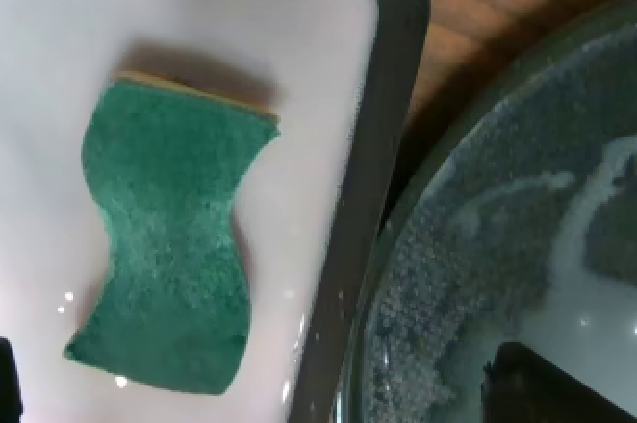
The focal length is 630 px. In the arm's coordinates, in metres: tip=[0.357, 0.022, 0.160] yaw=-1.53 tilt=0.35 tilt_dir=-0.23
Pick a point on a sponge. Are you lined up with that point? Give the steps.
Sponge: pixel (174, 143)
Going straight down, the gripper lands at: (213, 197)
Offset right in the picture ≈ -0.014 m
Offset up in the picture ≈ 0.021 m
Picture right, in the arm's axes = (cos(yaw), sin(yaw)) = (cos(-1.53), sin(-1.53)) = (0.041, -0.999)
Picture up, in the arm's axes = (-sin(yaw), cos(yaw)) = (0.999, 0.041)
Move = offset right * picture right + offset up * picture up = -0.014 * (0.041, -0.999) + 0.021 * (0.999, 0.041) = (0.020, 0.015) m
Goal = tip + move = (0.357, 0.022) + (0.020, 0.015) = (0.377, 0.037) m
Distance to move = sqrt(0.020^2 + 0.015^2) = 0.025 m
Lined up (within 0.02 m)? 0.025 >= 0.02, so no
